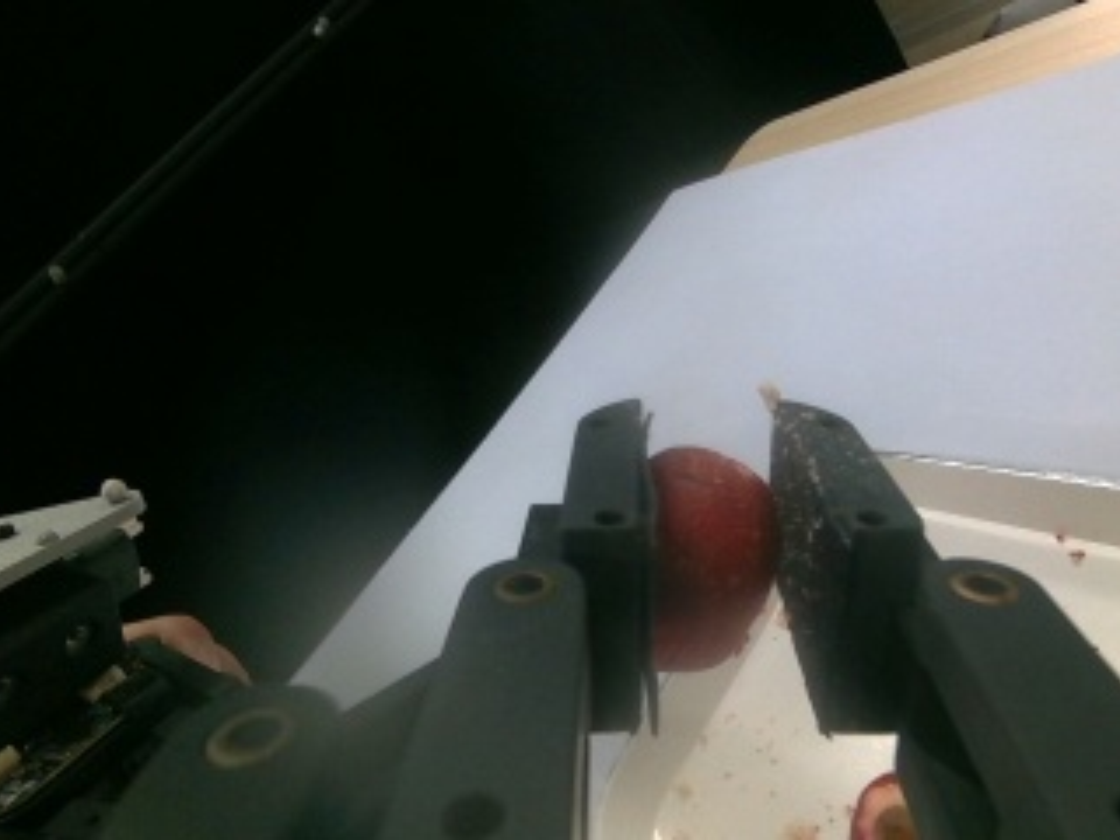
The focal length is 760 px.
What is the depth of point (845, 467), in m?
0.09
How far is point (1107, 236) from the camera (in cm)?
25.8
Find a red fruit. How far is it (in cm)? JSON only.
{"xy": [712, 540], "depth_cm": 9.1}
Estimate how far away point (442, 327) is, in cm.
115.4
